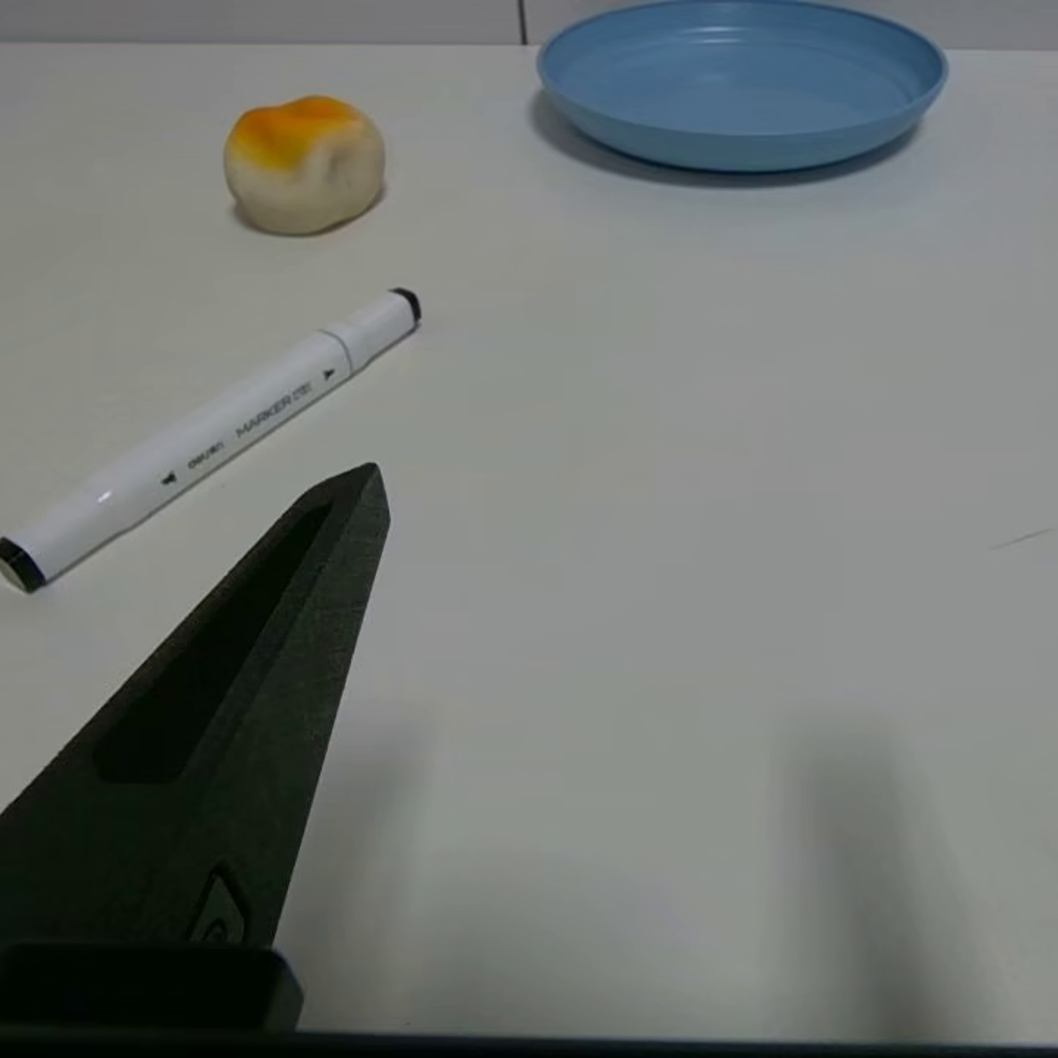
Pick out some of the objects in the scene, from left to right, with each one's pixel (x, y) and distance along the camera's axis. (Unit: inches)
- toy bread bun: [309, 163]; 14.8 in
- blue plate: [725, 85]; 20.0 in

